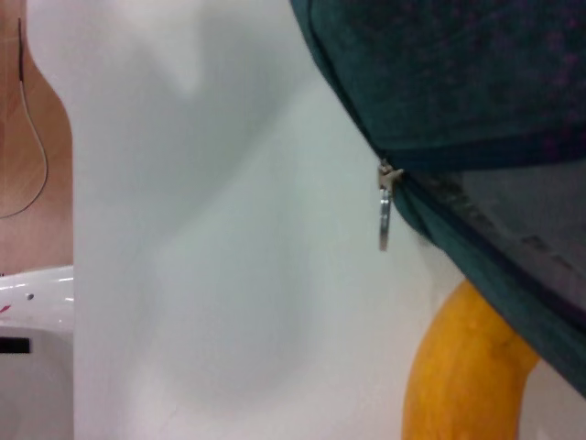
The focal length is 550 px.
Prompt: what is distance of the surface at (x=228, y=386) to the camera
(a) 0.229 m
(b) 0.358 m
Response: a

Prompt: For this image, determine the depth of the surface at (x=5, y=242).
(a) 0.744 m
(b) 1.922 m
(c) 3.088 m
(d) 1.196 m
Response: d

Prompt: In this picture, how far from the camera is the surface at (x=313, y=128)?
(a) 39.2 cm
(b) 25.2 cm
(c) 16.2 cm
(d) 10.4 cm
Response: b

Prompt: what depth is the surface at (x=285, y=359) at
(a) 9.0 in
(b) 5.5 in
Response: a

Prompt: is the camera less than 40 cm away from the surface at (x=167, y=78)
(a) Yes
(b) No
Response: a

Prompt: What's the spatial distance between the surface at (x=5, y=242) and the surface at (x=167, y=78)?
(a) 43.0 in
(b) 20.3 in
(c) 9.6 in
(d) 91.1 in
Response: a

